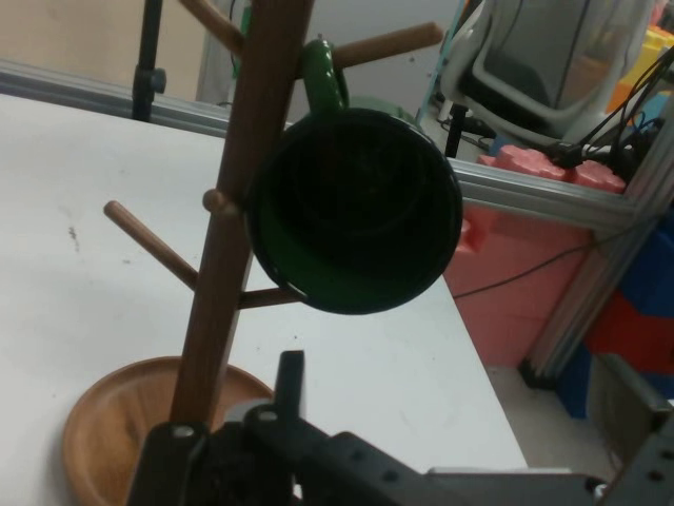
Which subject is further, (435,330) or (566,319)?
(566,319)

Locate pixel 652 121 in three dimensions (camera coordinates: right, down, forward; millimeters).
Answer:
(667, -277, 1364)

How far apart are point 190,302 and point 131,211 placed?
151mm

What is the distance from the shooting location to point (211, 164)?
2.572 ft

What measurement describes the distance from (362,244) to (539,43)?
4.830 ft

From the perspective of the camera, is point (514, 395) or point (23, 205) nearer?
point (23, 205)

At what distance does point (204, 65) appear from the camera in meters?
1.115

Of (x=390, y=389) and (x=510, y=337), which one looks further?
(x=510, y=337)

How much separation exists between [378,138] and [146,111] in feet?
2.049

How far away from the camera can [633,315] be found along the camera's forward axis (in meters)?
1.336

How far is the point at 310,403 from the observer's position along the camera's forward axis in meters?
0.489

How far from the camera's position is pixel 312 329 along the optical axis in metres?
0.567

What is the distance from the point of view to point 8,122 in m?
0.733

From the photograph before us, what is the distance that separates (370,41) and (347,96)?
0.085 ft

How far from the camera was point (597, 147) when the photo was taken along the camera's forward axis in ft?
4.626

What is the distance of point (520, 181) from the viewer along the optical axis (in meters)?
1.186

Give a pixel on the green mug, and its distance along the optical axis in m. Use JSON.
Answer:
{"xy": [353, 210], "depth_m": 0.353}

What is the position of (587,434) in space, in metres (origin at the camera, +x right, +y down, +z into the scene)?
(0.565, 0.414, 1.457)
